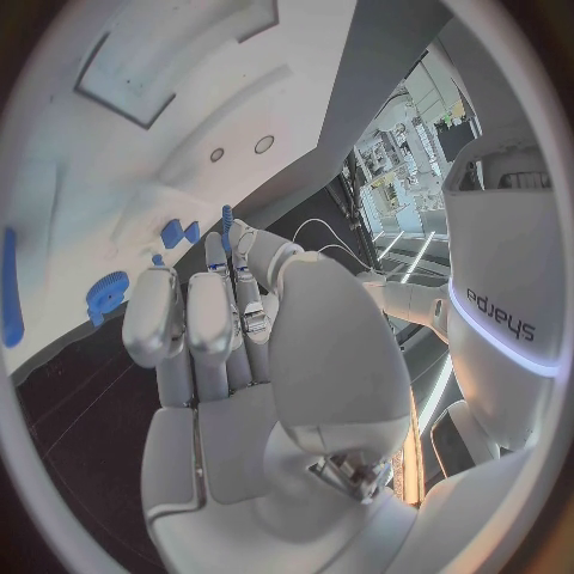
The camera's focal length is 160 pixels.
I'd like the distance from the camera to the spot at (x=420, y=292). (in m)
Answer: 0.349 m
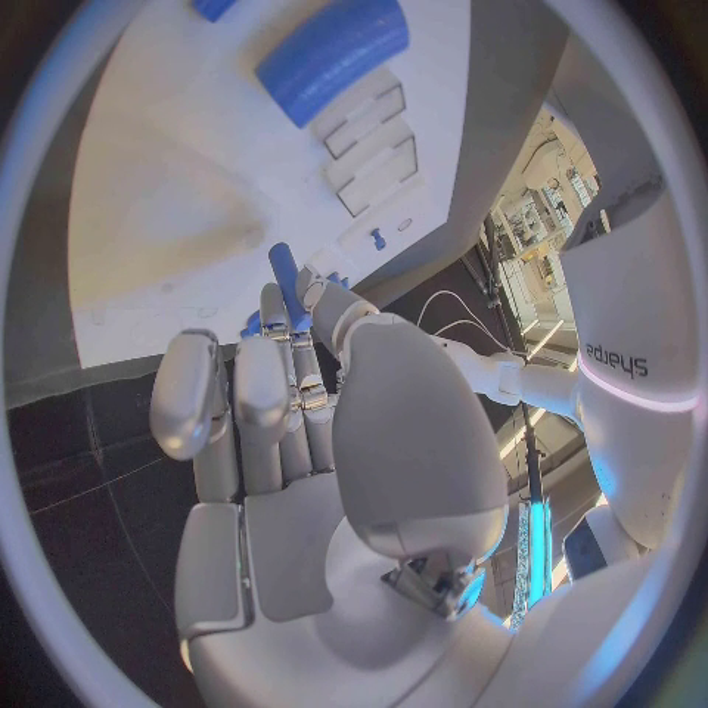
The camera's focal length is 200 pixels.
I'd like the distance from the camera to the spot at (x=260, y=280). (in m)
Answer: 0.199 m
